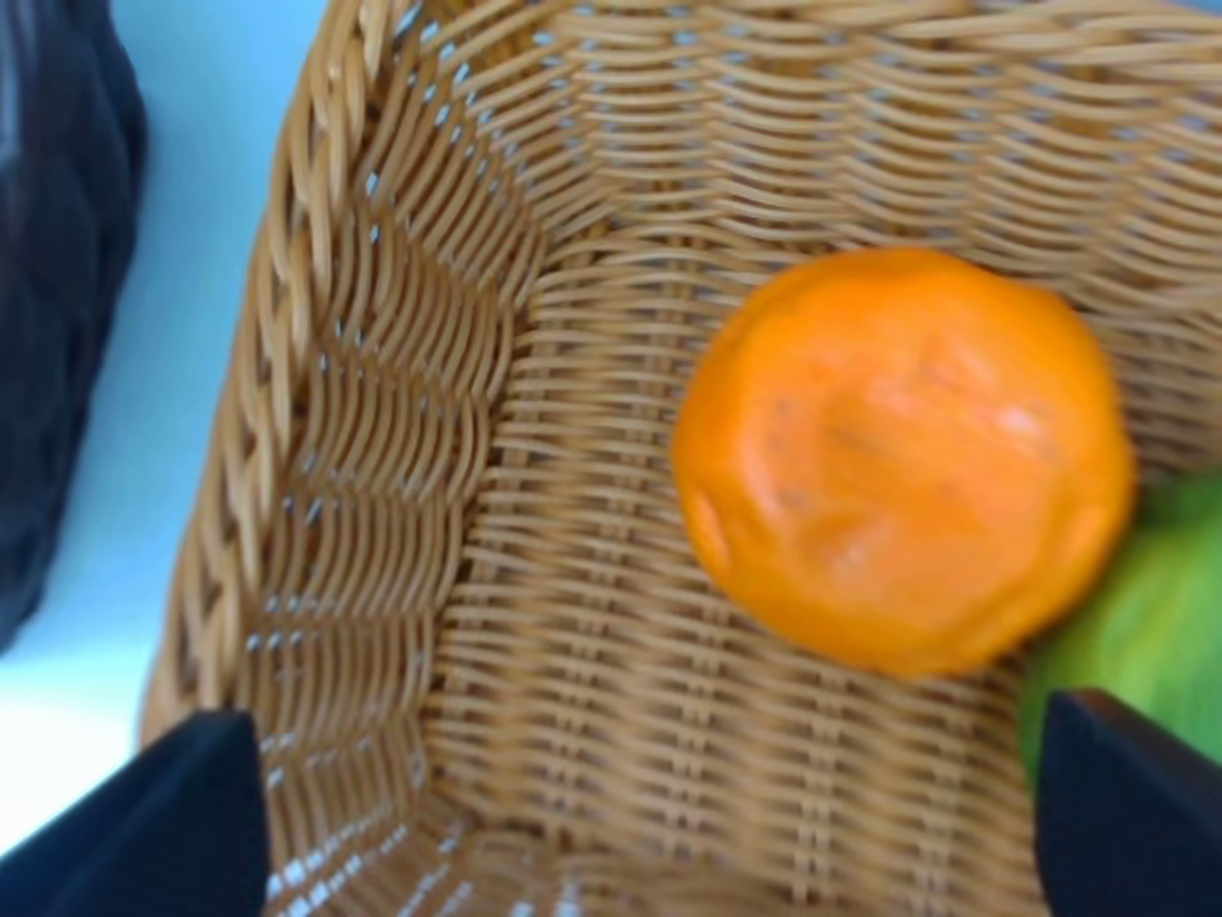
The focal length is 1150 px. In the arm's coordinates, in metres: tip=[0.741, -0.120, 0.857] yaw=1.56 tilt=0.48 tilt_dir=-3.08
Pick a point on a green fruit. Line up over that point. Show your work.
Green fruit: pixel (1146, 612)
Spot straight below the gripper: (650, 665)
Error right in the picture: about 0.076 m
Error up in the picture: about 0.013 m
Picture right, in the arm's axes = (cos(yaw), sin(yaw)) = (cos(1.56), sin(1.56)) = (0.011, 1.000)
Picture up, in the arm's axes = (-sin(yaw), cos(yaw)) = (-1.000, 0.011)
Move = error right * picture right + error up * picture up = 0.076 * (0.011, 1.000) + 0.013 * (-1.000, 0.011) = (-0.012, 0.076) m
Goal = tip + move = (0.741, -0.120) + (-0.012, 0.076) = (0.729, -0.044) m
Length of the move = sqrt((-0.012)^2 + 0.076^2) = 0.077 m
Already lined up (within 0.02 m)? 0.077 >= 0.02, so no
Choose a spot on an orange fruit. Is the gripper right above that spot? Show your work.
Orange fruit: pixel (898, 461)
Spot straight below the gripper: (650, 665)
Error right in the picture: about 0.038 m
Error up in the picture: about 0.035 m
Picture right, in the arm's axes = (cos(yaw), sin(yaw)) = (cos(1.56), sin(1.56)) = (0.011, 1.000)
Picture up, in the arm's axes = (-sin(yaw), cos(yaw)) = (-1.000, 0.011)
Move = error right * picture right + error up * picture up = 0.038 * (0.011, 1.000) + 0.035 * (-1.000, 0.011) = (-0.035, 0.038) m
Goal = tip + move = (0.741, -0.120) + (-0.035, 0.038) = (0.706, -0.082) m
Length of the move = sqrt((-0.035)^2 + 0.038^2) = 0.052 m
Lined up (within 0.02 m)? 0.052 >= 0.02, so no
